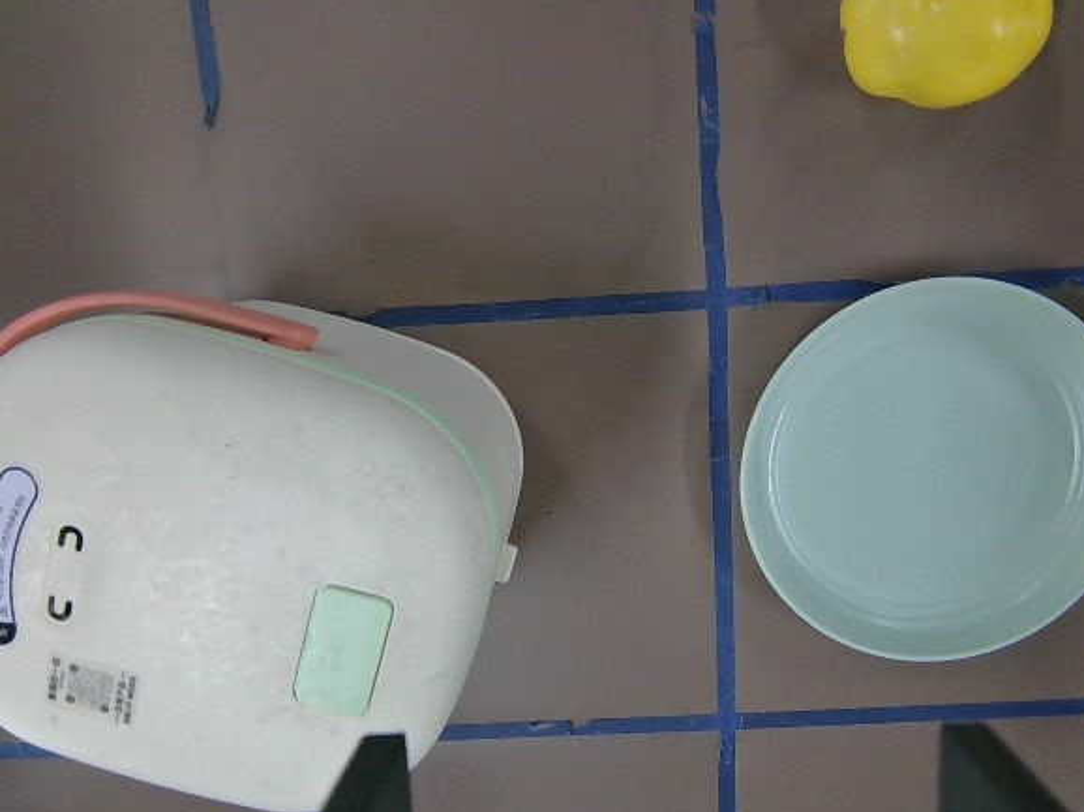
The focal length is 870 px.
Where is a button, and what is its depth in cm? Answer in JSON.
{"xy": [347, 619], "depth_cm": 28.6}
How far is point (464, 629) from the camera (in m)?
0.299
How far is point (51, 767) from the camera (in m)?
0.509
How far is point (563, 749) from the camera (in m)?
0.498
